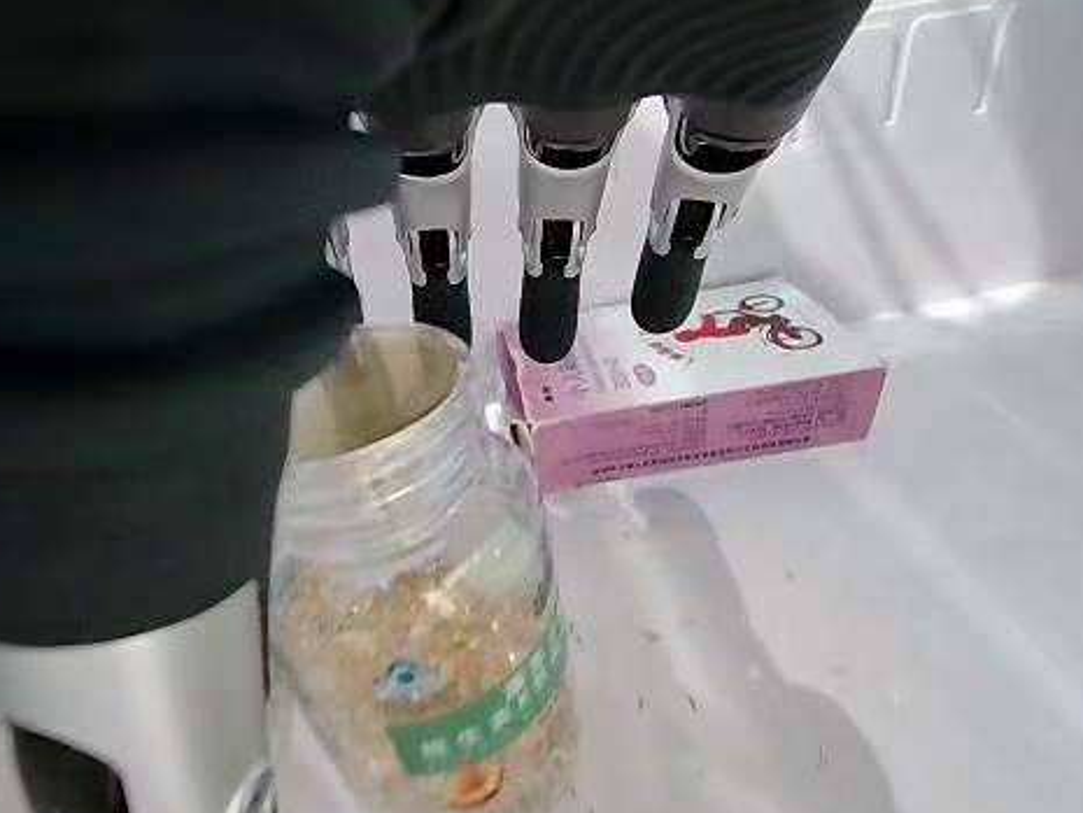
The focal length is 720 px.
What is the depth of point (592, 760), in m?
0.160
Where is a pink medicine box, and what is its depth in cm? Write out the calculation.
Pixel: (758, 376)
Opposite edges: (511, 410), (870, 349)
Span in the image = √((870 - 511)² + (410 - 349)²) = 364 px
Physical span ≈ 11.1 cm
Depth = focal length × physical span / span in the image = 720 × 11.1 / 364 = 22.0 cm
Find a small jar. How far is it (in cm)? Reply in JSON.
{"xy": [420, 630], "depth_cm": 11.1}
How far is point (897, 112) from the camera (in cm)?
23.7
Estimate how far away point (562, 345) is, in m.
0.157
